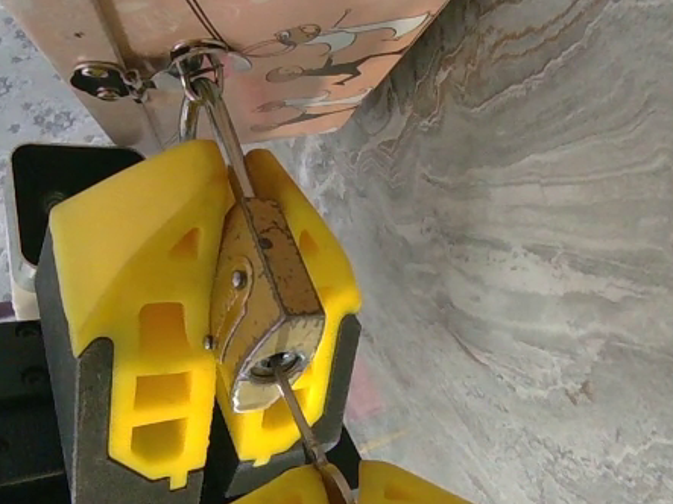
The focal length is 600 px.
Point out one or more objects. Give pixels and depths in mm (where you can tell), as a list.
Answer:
- brass padlock (271, 315): 86 mm
- key (309, 436)

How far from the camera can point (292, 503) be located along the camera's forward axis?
3.06 inches

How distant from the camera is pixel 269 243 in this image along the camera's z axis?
9.2 cm

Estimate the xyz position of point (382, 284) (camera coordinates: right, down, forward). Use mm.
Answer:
(21, 15, 277)

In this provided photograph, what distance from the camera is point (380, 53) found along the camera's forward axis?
0.466 feet

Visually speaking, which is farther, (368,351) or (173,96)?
(368,351)

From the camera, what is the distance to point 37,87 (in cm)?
72.1

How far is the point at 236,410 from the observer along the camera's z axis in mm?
98

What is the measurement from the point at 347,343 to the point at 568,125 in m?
0.061

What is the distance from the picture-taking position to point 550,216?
0.427 ft

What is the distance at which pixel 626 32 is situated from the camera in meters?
0.097

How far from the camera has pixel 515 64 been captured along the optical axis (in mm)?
130

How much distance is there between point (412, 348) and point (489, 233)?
10.6 centimetres

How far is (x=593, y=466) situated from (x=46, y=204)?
160mm

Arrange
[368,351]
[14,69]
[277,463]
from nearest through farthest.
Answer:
1. [277,463]
2. [368,351]
3. [14,69]

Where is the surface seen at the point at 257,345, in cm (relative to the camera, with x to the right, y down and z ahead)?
(-1.2, 1.4, 8.8)

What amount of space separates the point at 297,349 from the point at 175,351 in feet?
0.076
